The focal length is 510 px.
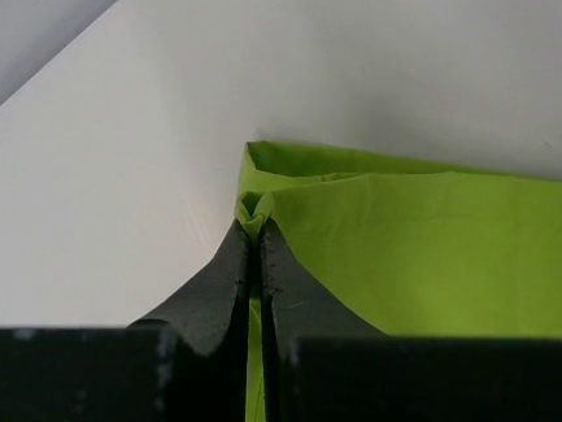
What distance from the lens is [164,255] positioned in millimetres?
357

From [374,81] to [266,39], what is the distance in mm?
77

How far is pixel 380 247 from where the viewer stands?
11.03 inches

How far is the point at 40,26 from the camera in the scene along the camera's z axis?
355mm

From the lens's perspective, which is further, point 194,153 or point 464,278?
point 194,153

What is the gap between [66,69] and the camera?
0.399 m

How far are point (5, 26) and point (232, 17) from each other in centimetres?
16.0

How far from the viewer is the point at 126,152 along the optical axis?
0.371 metres

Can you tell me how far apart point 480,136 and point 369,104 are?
0.208 feet

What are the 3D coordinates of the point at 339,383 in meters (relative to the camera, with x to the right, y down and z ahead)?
(0.004, 0.013, 0.039)

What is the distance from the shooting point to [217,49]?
33.6 cm

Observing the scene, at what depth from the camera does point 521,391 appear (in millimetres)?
39

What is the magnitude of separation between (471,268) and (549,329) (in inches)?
1.84

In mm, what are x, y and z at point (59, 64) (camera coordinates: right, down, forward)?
(-181, -120, 403)

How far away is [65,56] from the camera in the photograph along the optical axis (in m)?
0.399

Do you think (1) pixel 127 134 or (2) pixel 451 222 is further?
(1) pixel 127 134

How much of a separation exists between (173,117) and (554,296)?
0.842 feet

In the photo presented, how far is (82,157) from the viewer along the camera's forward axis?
391 mm

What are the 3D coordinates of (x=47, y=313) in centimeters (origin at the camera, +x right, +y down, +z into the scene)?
(-19.4, 8.5, 41.1)

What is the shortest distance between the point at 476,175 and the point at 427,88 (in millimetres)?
55
